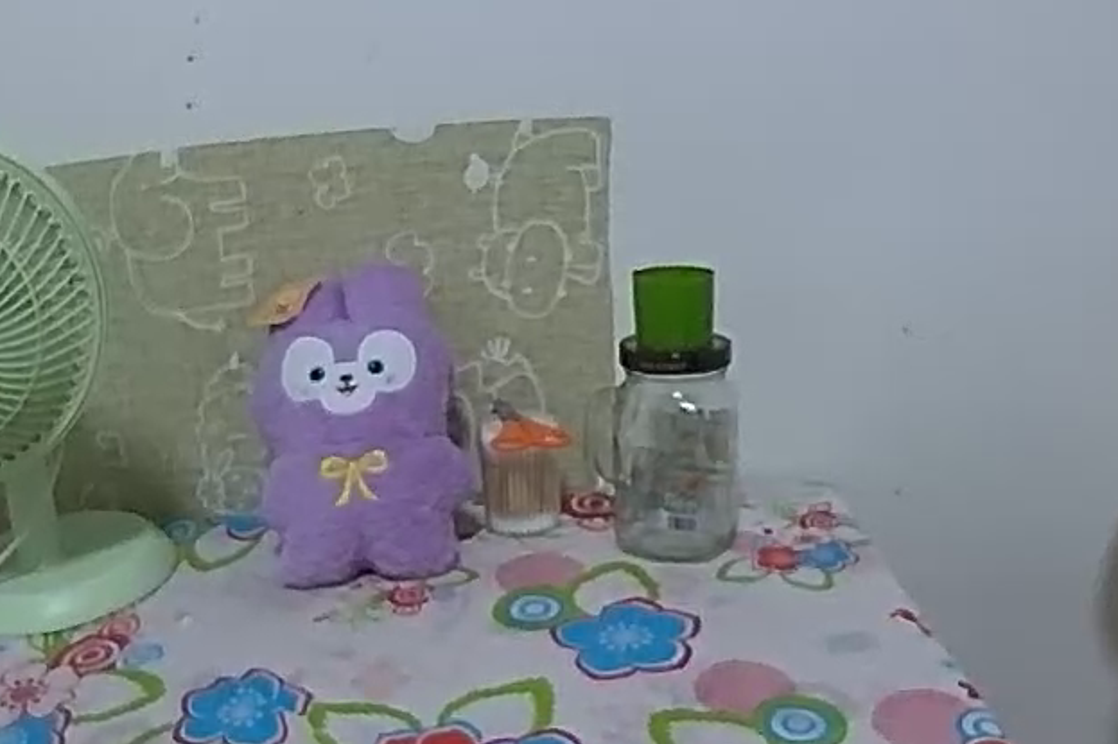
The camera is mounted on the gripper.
Suppose the purple plush toy gets towed away from the green lid. Which side of the purple plush toy is at the back, right or left?
A) left
B) right
B)
To slide the purple plush toy horizontally in the image until it touches the green lid, which way does the purple plush toy move, right or left?
A) left
B) right
B)
If the photo were flipped upside down, which of the green lid or the purple plush toy would end up nearer the top edge?
A) the purple plush toy
B) the green lid
A)
If rows were numbered upward starting from the bottom edge, which of the green lid or the purple plush toy would be in a higher-numbered row?
A) the green lid
B) the purple plush toy
A)
